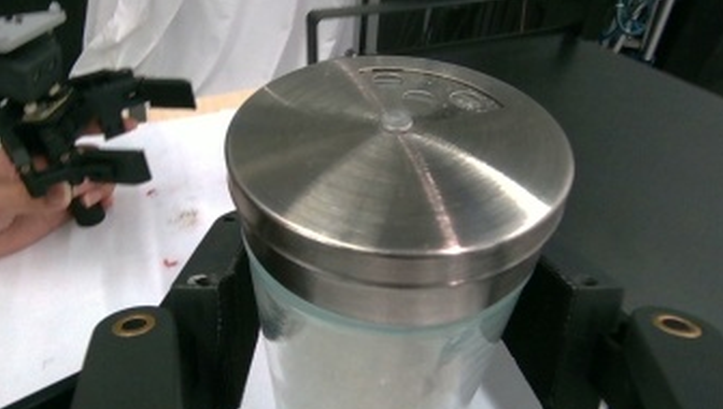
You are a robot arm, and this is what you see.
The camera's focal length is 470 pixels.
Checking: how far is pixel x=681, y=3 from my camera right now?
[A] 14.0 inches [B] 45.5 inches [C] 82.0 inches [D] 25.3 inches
C
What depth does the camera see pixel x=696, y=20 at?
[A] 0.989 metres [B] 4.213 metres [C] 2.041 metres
C
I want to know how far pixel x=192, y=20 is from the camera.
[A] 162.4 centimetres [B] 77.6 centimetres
A
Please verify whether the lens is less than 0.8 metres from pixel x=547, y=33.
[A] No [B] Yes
B
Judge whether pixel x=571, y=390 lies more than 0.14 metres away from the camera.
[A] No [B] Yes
A
